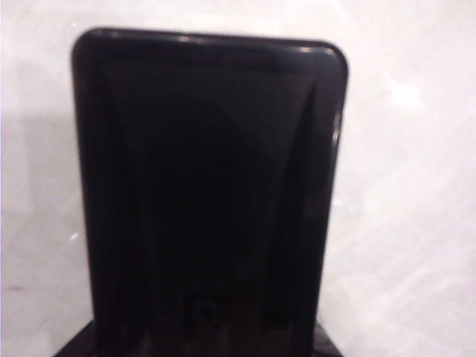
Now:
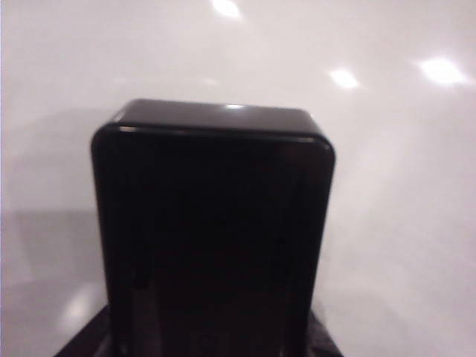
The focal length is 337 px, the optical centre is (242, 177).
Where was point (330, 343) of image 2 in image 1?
on the gripper
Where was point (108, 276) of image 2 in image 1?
on the gripper
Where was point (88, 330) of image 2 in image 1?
on the gripper
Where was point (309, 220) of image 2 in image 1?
on the gripper
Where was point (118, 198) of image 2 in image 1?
on the gripper
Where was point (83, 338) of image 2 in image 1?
on the gripper
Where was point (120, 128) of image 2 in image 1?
on the gripper
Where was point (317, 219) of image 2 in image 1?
on the gripper
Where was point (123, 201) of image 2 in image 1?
on the gripper
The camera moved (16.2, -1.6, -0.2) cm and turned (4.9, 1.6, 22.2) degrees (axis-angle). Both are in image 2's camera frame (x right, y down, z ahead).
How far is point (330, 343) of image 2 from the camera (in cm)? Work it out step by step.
In image 1: it moves with the camera, so can't triangulate
Depth ≈ 8.0 cm
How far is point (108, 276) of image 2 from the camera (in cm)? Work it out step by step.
In image 1: it moves with the camera, so can't triangulate
Depth ≈ 7.6 cm
